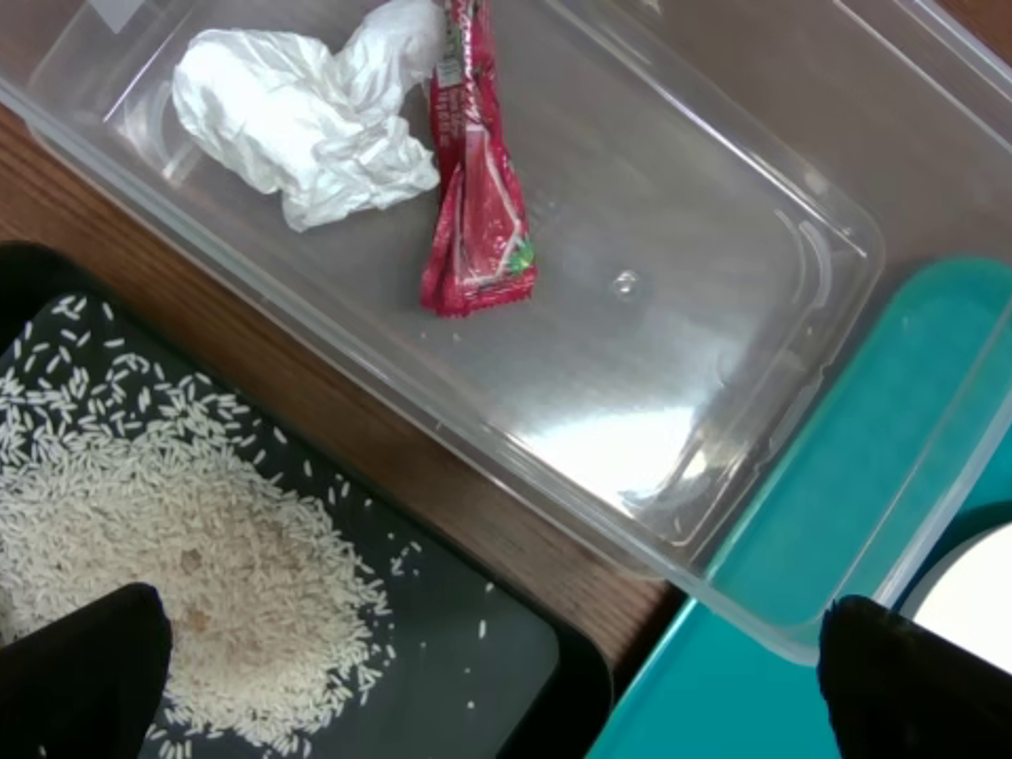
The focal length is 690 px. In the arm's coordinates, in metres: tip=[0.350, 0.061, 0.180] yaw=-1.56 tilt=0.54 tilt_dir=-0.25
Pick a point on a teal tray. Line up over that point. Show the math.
Teal tray: pixel (722, 698)
Spot straight below the gripper: (425, 495)
Error right in the picture ≈ 0.126 m
Error up in the picture ≈ -0.086 m
Picture right, in the arm's axes = (cos(yaw), sin(yaw)) = (cos(-1.56), sin(-1.56)) = (0.011, -1.000)
Picture up, in the arm's axes = (-sin(yaw), cos(yaw)) = (1.000, 0.011)
Move = error right × picture right + error up × picture up = 0.126 × (0.011, -1.000) + (-0.086) × (1.000, 0.011) = (-0.085, -0.127) m
New position = tip + move = (0.350, 0.061) + (-0.085, -0.127) = (0.265, -0.066) m
Distance to move = √((-0.085)² + (-0.127)²) = 0.153 m
Lined up already (within 0.02 m)? 0.153 ≥ 0.02, so no
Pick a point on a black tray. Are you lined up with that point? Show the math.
Black tray: pixel (530, 673)
Spot straight below the gripper: (425, 495)
Error right in the picture ≈ 0.043 m
Error up in the picture ≈ -0.072 m
Picture right, in the arm's axes = (cos(yaw), sin(yaw)) = (cos(-1.56), sin(-1.56)) = (0.011, -1.000)
Picture up, in the arm's axes = (-sin(yaw), cos(yaw)) = (1.000, 0.011)
Move = error right × picture right + error up × picture up = 0.043 × (0.011, -1.000) + (-0.072) × (1.000, 0.011) = (-0.072, -0.044) m
New position = tip + move = (0.350, 0.061) + (-0.072, -0.044) = (0.278, 0.017) m
Distance to move = √((-0.072)² + (-0.044)²) = 0.084 m
Lined up (within 0.02 m)? 0.084 ≥ 0.02, so no
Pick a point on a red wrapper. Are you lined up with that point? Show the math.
Red wrapper: pixel (479, 270)
Spot straight below the gripper: (425, 495)
Error right in the picture ≈ 0.016 m
Error up in the picture ≈ 0.084 m
Picture right, in the arm's axes = (cos(yaw), sin(yaw)) = (cos(-1.56), sin(-1.56)) = (0.011, -1.000)
Picture up, in the arm's axes = (-sin(yaw), cos(yaw)) = (1.000, 0.011)
Move = error right × picture right + error up × picture up = 0.016 × (0.011, -1.000) + 0.084 × (1.000, 0.011) = (0.084, -0.015) m
New position = tip + move = (0.350, 0.061) + (0.084, -0.015) = (0.434, 0.046) m
Distance to move = √(0.084² + (-0.015)²) = 0.085 m
Lined up (within 0.02 m)? 0.085 ≥ 0.02, so no
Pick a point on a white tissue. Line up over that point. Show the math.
White tissue: pixel (287, 106)
Spot straight below the gripper: (425, 495)
Error right in the picture ≈ -0.050 m
Error up in the picture ≈ 0.131 m
Picture right, in the arm's axes = (cos(yaw), sin(yaw)) = (cos(-1.56), sin(-1.56)) = (0.011, -1.000)
Picture up, in the arm's axes = (-sin(yaw), cos(yaw)) = (1.000, 0.011)
Move = error right × picture right + error up × picture up = -0.050 × (0.011, -1.000) + 0.131 × (1.000, 0.011) = (0.130, 0.051) m
New position = tip + move = (0.350, 0.061) + (0.130, 0.051) = (0.480, 0.112) m
Distance to move = √(0.130² + 0.051²) = 0.140 m
Lined up already (within 0.02 m)? 0.140 ≥ 0.02, so no
